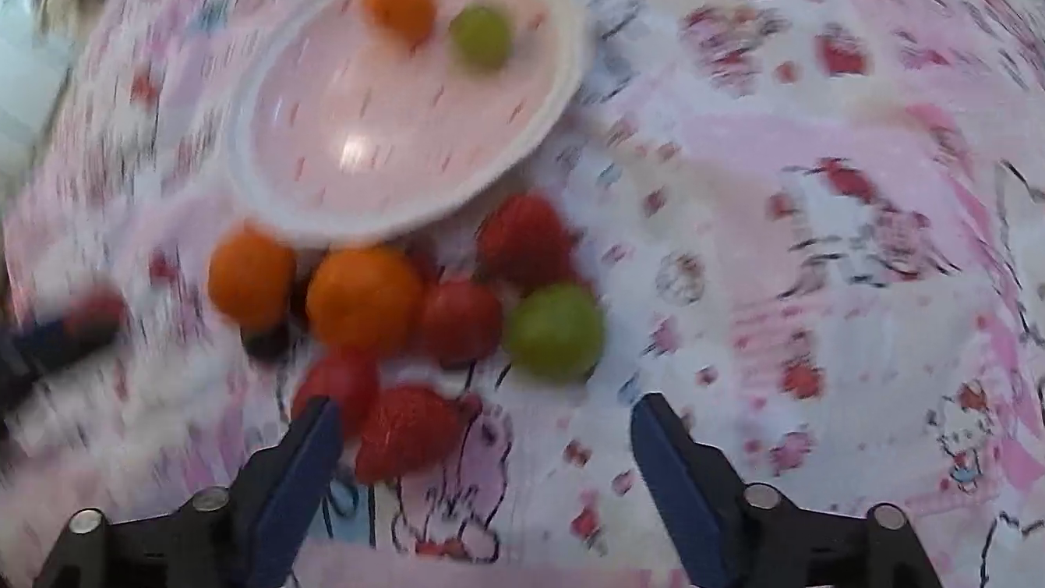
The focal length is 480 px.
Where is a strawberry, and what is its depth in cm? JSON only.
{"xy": [412, 428], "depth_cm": 14.2}
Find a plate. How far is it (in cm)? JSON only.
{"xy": [356, 136], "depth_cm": 23.5}
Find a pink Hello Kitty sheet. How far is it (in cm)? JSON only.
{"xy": [837, 157], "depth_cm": 14.5}
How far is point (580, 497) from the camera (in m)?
0.139
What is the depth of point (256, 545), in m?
0.064
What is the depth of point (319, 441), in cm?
9.7
